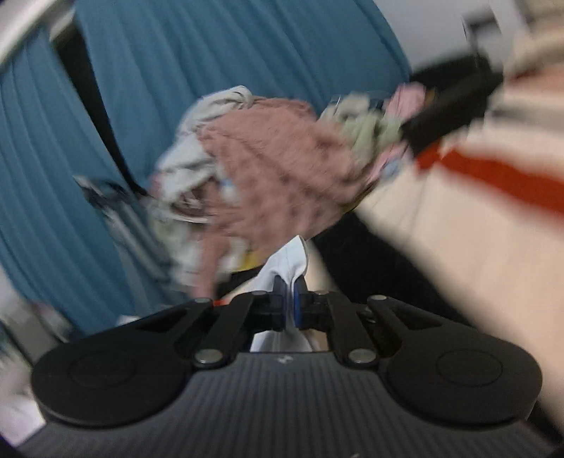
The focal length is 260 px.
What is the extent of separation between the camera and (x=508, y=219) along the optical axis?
18.8cm

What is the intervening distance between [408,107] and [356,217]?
34.48 inches

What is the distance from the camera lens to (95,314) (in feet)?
4.16

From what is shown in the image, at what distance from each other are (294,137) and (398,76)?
110.3cm

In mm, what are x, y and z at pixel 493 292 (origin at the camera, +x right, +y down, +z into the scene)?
(164, 58, 152)

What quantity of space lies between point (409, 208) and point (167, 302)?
4.268ft

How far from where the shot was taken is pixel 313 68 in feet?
4.15

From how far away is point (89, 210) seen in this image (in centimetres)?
116.1

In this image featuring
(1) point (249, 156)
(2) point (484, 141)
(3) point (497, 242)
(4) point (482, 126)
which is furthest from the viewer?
(1) point (249, 156)

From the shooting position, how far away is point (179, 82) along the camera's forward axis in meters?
1.13

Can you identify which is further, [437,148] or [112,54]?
[112,54]

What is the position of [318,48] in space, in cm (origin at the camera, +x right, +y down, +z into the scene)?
(18.3, -95.6, 124.0)

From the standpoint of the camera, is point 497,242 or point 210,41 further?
point 210,41

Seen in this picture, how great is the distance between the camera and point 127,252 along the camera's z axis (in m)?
1.10

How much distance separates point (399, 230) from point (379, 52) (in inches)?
60.84

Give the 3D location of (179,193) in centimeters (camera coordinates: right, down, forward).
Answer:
(-36.3, -8.4, 83.4)

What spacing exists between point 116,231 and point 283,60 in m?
1.23

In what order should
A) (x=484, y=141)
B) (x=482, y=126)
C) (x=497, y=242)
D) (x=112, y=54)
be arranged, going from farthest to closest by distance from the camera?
(x=112, y=54) → (x=482, y=126) → (x=484, y=141) → (x=497, y=242)

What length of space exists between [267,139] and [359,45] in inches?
41.75

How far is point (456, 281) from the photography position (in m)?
0.18

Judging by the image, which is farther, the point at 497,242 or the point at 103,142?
the point at 103,142

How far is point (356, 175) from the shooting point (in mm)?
811

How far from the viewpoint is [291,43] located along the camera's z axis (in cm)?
119.8
